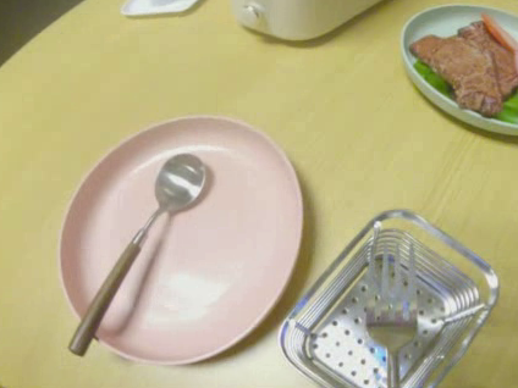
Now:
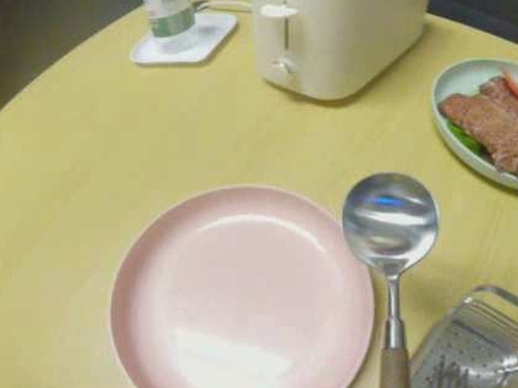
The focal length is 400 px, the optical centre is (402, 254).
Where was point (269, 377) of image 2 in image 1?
[196, 308]
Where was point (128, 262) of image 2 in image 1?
[83, 193]
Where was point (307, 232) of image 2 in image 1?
[250, 160]
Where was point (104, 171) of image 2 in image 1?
[81, 114]
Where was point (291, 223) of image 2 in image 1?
[237, 152]
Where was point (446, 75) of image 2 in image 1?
[422, 17]
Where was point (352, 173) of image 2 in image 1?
[313, 110]
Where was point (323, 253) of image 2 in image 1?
[265, 184]
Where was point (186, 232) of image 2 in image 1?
[140, 165]
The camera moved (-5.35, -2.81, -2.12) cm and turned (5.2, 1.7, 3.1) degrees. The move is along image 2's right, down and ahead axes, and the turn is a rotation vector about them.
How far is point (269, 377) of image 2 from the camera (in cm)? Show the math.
Match in image 1: (196, 308)
Lens distortion: too large to triangulate
Depth ≈ 26.7 cm
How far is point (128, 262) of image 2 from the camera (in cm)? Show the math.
Match in image 1: (83, 193)
Lens distortion: too large to triangulate
Depth ≈ 26.1 cm
